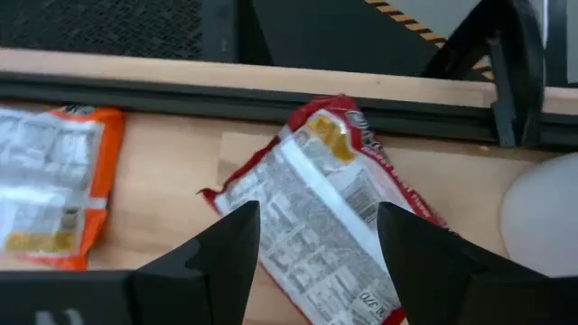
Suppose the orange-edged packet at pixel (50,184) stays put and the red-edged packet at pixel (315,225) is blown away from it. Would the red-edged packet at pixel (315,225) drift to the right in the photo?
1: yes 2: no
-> 1
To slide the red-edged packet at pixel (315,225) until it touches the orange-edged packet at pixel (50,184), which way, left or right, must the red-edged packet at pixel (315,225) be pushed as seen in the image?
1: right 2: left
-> 2
